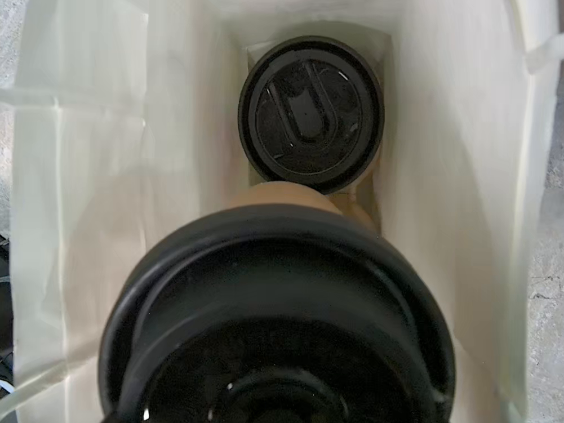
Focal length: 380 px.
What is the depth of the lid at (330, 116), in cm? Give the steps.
Real size ≈ 8.3 cm
Edges: (240, 95), (382, 129)
Apparent size = √((382 − 240)² + (129 − 95)²) = 146 px
Depth = focal length × real size / apparent size = 380 × 8.3 / 146 = 21.6 cm
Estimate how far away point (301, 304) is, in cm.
7.4
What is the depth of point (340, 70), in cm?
21.3
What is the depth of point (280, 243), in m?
0.085
